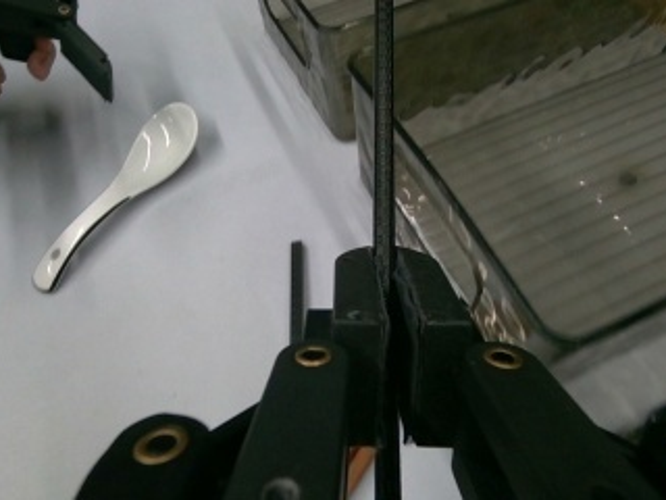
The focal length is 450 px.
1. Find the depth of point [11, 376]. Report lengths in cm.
22.3
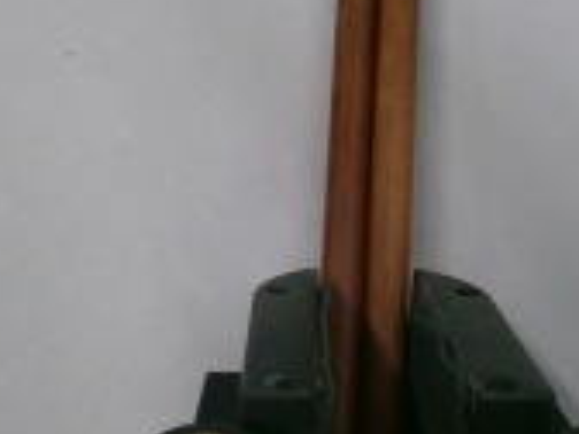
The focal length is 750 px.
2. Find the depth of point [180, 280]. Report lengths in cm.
12.0
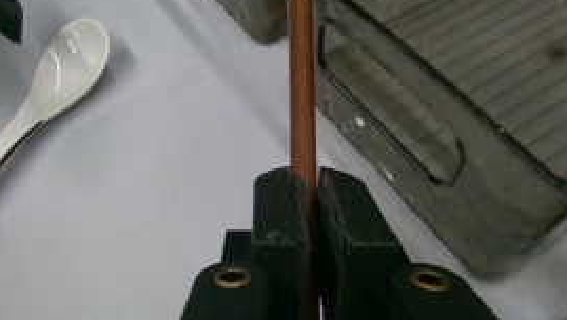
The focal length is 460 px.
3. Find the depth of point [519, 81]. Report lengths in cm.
24.8
